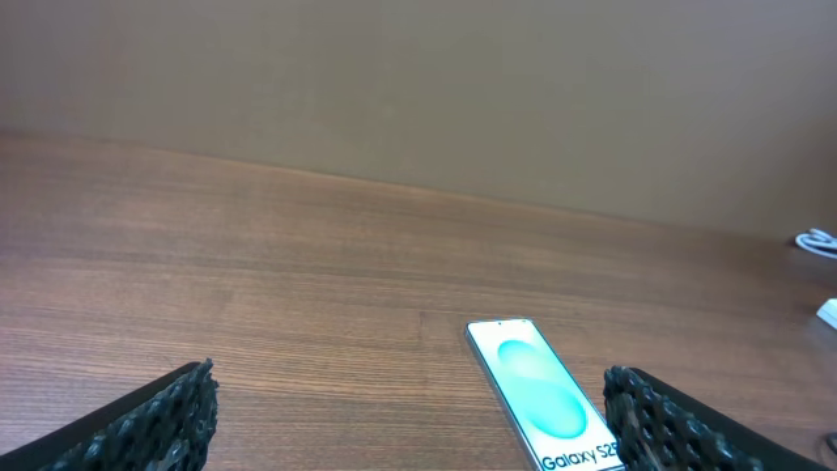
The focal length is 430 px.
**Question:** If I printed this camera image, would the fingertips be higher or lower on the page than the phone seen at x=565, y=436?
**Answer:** In the camera image, the fingertips appear higher than the phone seen at x=565, y=436.

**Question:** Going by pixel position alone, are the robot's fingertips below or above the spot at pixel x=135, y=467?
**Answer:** In the image, the robot's fingertips are above the spot at pixel x=135, y=467.

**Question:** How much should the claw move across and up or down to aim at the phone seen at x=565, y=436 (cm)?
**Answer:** That's 10.2 centimetres to the right and 18.1 centimetres down.

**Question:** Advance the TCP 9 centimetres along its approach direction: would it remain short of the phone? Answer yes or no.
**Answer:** Yes

